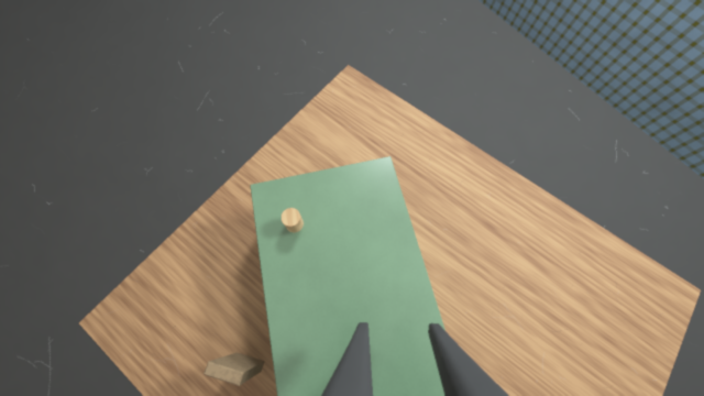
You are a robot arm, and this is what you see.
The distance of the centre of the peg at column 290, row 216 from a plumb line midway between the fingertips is 0.085 m.
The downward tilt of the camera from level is 69 degrees.
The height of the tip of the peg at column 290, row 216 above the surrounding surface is 0.015 m.
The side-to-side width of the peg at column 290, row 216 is 0.011 m.
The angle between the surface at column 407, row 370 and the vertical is 90 degrees.
